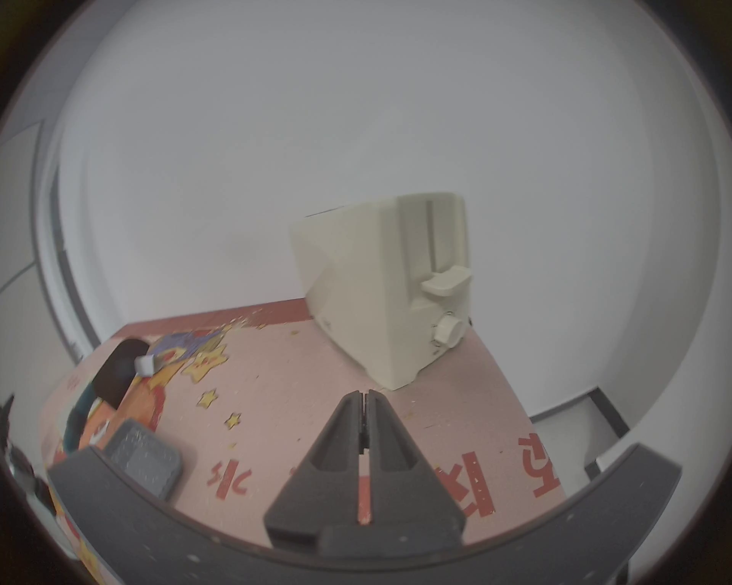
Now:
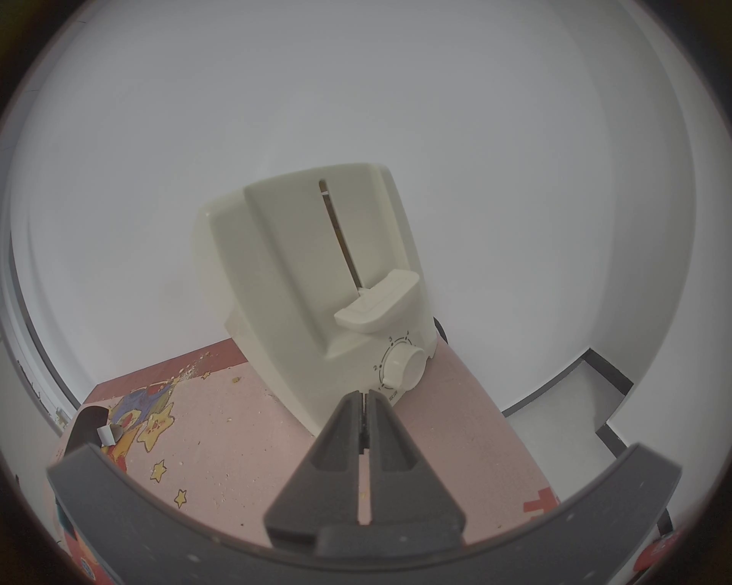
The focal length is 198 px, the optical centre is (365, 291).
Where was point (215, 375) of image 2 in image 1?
[272, 327]
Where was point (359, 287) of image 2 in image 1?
[434, 271]
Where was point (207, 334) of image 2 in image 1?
[263, 293]
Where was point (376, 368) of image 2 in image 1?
[433, 326]
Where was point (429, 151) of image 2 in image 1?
[487, 178]
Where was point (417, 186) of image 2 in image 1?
[472, 205]
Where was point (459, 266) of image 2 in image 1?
[493, 279]
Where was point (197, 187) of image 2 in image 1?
[286, 167]
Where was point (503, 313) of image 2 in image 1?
[523, 330]
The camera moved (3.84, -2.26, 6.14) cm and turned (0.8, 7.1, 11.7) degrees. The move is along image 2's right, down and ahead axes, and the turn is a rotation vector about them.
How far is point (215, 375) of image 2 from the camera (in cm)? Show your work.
Match in image 1: (272, 327)
Lens distortion: too large to triangulate
Depth by eye ~ 23.3 cm
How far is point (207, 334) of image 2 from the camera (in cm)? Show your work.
Match in image 1: (263, 293)
Lens distortion: too large to triangulate
Depth by eye ~ 31.9 cm
